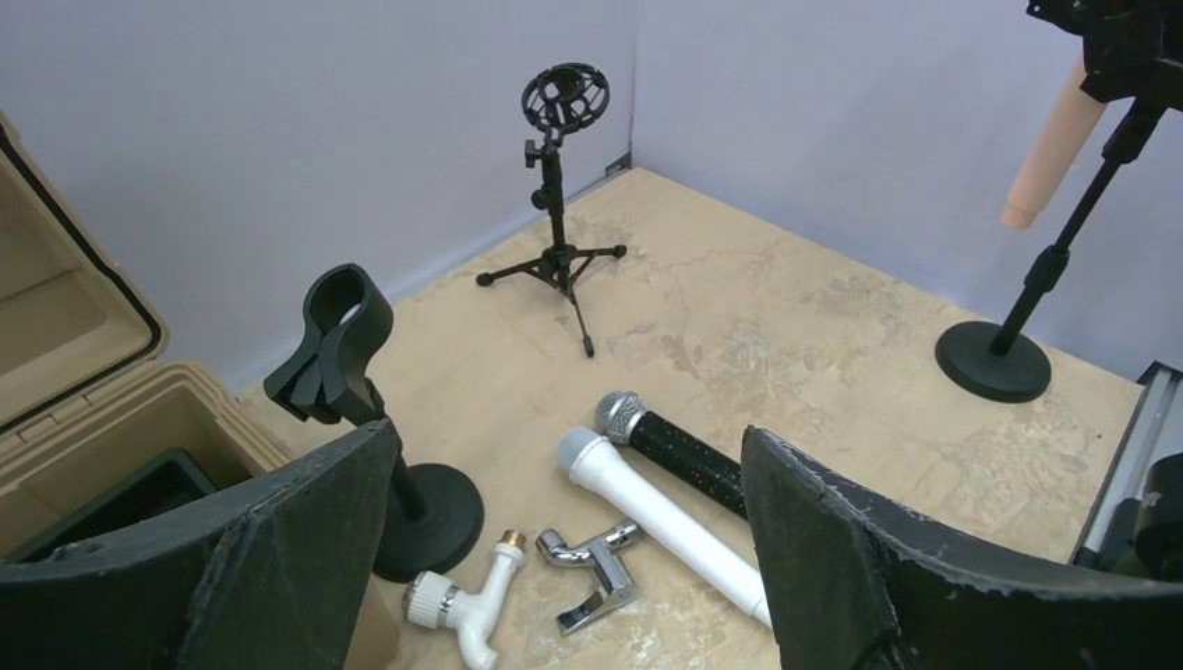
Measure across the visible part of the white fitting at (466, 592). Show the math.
Real span ≈ 6.8 cm
Edge pixels: (415, 579), (501, 602)
Span in pixels = √((501 − 415)² + (602 − 579)²) = 89 px
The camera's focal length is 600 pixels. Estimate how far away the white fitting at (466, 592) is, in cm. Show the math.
Distance from the camera = focal length × real span / span in pixels = 600 × 6.8 / 89 = 45.8 cm
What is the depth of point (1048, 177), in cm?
49.1
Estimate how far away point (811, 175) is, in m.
0.79
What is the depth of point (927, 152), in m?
0.68
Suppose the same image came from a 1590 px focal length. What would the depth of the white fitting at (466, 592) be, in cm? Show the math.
Distance from the camera = focal length × real span / span in pixels = 1590 × 6.8 / 89 = 121.5 cm
